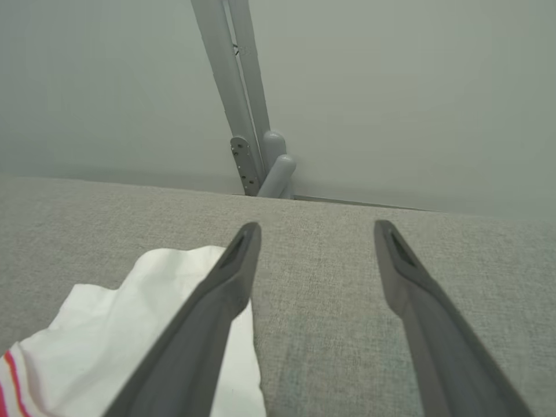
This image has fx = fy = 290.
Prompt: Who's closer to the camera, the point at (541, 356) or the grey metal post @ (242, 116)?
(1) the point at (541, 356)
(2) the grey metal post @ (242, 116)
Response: 1

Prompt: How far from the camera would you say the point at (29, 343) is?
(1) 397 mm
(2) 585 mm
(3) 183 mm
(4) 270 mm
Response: 3

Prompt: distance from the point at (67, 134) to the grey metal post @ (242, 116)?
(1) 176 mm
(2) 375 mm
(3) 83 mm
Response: 2

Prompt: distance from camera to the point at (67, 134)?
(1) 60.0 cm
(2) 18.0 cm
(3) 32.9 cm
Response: 1

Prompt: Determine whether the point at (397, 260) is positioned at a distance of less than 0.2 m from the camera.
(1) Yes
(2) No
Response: 1

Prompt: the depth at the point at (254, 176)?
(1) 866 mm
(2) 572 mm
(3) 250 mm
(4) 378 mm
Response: 2

